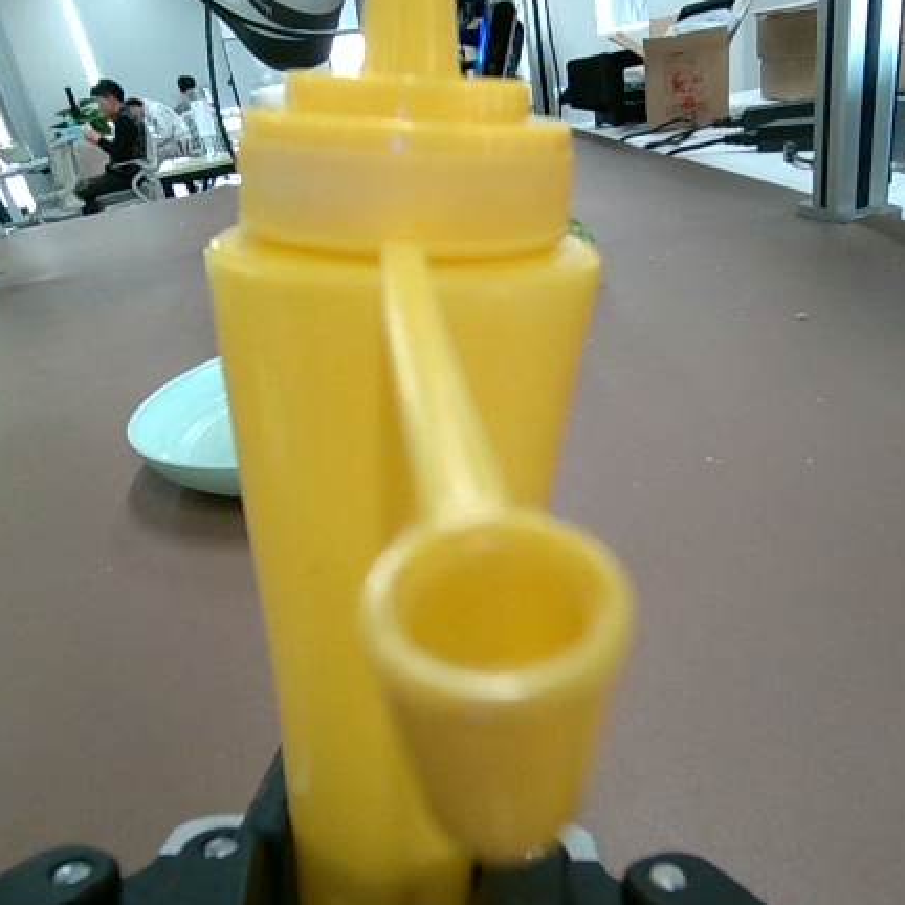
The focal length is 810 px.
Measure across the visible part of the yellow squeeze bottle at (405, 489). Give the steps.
Real size ≈ 3.5 cm
Endpoints: (246, 508), (554, 472)
Size in the image = √((554 − 246)² + (508 − 472)²) = 310 px
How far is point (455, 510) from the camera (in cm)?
7.3
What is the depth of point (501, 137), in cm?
7.4
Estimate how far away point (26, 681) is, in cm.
26.6
